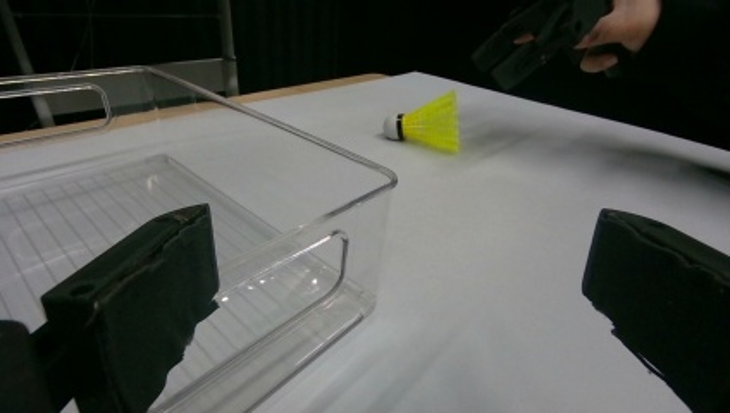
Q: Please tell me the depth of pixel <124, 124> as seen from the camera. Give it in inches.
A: I'd estimate 13.9 inches.
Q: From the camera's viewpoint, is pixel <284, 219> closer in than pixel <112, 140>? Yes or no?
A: Yes.
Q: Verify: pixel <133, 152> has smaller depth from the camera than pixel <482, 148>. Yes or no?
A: Yes.
